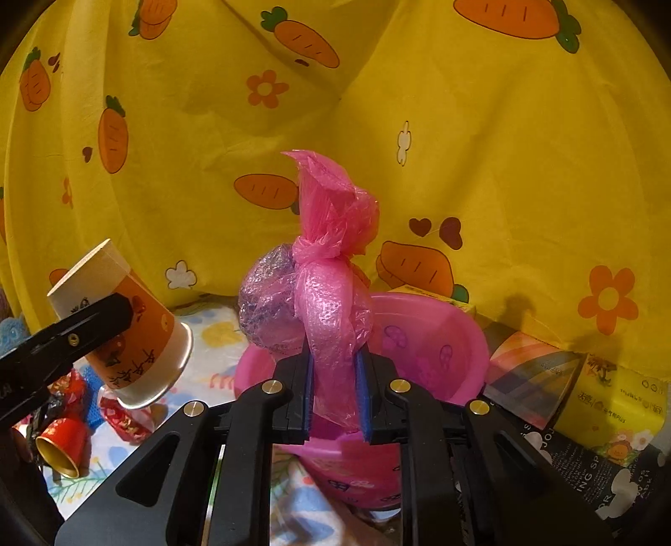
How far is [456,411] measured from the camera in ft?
0.229

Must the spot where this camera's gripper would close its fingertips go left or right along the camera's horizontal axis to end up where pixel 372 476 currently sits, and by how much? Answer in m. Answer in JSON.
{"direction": "right", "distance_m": 0.032}

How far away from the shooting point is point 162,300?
17.90 inches

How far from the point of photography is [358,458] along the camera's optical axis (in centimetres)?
12.7

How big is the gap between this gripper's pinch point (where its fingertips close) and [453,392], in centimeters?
18.9

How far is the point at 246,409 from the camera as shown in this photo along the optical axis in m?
0.066

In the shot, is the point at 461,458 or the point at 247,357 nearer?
the point at 461,458

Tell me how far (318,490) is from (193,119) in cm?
64.4

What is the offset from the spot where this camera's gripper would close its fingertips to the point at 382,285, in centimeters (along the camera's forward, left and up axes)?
(37.9, -9.5, 1.6)

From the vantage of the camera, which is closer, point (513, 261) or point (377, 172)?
point (513, 261)

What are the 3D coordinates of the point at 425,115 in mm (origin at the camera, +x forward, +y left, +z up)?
(296, -128, 222)

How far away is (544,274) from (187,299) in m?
0.629

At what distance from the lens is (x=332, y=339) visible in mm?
98

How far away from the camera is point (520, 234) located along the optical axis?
0.832ft

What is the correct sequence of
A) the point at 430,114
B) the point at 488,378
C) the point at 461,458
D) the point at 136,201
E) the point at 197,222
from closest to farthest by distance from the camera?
the point at 461,458, the point at 488,378, the point at 430,114, the point at 136,201, the point at 197,222

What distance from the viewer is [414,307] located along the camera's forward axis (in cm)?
30.8

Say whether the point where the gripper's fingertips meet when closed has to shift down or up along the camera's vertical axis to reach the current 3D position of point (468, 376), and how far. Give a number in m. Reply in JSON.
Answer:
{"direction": "down", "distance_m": 0.039}

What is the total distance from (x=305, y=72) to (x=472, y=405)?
21.91 inches

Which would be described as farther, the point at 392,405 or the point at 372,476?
the point at 372,476

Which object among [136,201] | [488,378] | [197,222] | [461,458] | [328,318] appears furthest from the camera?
[197,222]

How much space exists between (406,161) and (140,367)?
391 millimetres

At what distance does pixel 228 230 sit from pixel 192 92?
1.060ft

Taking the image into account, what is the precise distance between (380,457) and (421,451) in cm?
13.3

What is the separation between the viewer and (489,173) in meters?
0.262

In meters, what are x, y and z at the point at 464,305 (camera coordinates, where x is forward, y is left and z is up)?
(0.360, -0.201, -0.047)

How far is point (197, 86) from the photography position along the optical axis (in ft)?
1.226

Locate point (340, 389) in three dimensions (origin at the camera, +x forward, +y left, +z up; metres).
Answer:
(0.106, -0.003, -0.050)
